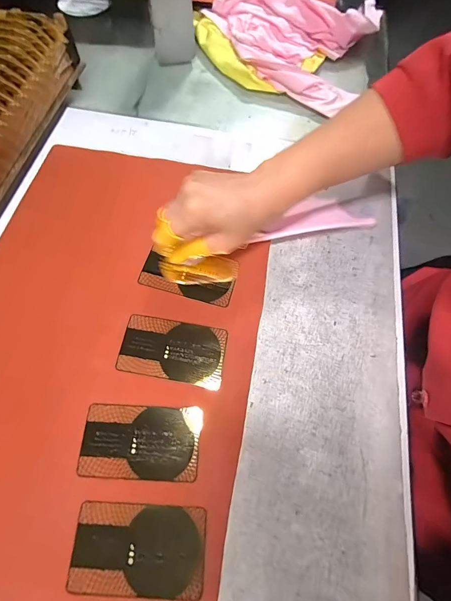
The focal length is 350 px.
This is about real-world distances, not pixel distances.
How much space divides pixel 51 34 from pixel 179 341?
369mm

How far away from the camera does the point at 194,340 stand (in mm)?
298

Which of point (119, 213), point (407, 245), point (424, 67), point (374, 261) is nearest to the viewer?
point (424, 67)

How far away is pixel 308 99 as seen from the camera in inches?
16.59

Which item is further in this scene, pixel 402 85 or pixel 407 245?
pixel 407 245

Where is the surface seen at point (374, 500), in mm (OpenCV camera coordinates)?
(106, 141, 268)

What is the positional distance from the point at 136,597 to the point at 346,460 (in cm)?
16.5

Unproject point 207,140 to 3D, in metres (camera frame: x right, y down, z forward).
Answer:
(-0.023, -0.194, 0.399)

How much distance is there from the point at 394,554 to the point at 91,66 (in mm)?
600

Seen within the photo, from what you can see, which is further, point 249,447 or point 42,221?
point 42,221

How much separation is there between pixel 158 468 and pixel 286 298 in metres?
0.173

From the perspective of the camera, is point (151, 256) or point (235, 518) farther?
point (151, 256)

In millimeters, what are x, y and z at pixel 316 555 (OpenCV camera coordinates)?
(61, 169, 254)

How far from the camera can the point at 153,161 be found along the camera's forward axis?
1.225 feet

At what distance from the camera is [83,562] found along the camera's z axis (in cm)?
24.0

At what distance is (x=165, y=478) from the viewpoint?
0.259 meters

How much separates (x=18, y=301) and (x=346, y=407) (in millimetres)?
328

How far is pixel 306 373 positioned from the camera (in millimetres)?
299

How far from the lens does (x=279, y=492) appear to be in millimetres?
266

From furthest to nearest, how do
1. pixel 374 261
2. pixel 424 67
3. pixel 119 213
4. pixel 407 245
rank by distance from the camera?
1. pixel 407 245
2. pixel 119 213
3. pixel 374 261
4. pixel 424 67

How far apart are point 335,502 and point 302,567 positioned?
0.149 ft

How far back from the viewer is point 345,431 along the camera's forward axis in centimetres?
28.3

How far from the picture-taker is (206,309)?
30.6 cm
